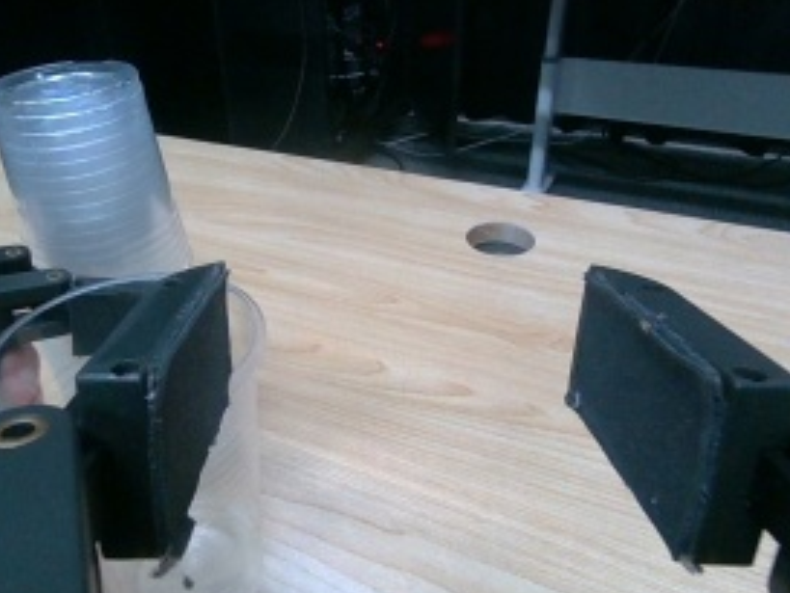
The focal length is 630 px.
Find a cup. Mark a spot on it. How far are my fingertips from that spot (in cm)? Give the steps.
Where the fingertips would meet: pixel (390, 319), depth: about 11.2 cm
Cup: pixel (68, 108), depth: about 19.4 cm
Ahead = object depth - fingertip depth = 19.4 - 11.2 = 8.2 cm
Right of the fingertips: about -9.3 cm
Down from the fingertips: about -6.1 cm
Total distance = sqrt(ahead^2 + right^2 + down^2) = sqrt(8.2^2 + (-9.3)^2 + (-6.1)^2) = 13.8 cm
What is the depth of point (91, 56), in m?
1.47
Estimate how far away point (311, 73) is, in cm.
164.7
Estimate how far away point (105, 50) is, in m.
1.49
